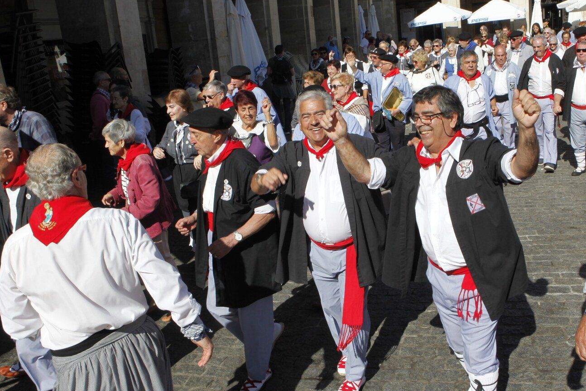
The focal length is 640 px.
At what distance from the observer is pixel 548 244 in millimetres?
6280

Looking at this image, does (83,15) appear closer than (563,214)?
No

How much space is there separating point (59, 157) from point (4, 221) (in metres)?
1.82

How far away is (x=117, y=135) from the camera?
478 centimetres

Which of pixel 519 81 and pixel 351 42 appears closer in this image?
pixel 519 81

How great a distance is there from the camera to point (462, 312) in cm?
321

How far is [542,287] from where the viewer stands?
526cm

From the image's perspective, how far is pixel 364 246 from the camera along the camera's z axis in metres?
3.77

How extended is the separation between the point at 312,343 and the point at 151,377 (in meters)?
2.08

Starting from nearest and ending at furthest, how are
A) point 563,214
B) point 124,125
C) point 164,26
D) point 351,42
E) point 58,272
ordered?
point 58,272
point 124,125
point 563,214
point 164,26
point 351,42

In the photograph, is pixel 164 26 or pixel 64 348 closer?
pixel 64 348

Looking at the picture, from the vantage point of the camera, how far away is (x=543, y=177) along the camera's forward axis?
902 centimetres

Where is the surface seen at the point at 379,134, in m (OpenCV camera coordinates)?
(1.18, -0.83, 8.60)

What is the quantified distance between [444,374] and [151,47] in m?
16.1

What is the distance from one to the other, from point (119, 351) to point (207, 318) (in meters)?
2.73

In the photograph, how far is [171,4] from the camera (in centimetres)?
1298

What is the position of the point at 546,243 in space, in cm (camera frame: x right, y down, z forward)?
(257, 49, 632)

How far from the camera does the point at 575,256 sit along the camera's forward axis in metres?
5.89

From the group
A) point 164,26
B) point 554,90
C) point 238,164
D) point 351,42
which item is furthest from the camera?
point 351,42

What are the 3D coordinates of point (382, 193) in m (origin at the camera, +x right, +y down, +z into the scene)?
(0.58, -0.01, 4.09)

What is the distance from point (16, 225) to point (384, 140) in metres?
5.54

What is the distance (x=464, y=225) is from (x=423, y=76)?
7.22 metres

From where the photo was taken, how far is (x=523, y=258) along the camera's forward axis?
3.24 meters
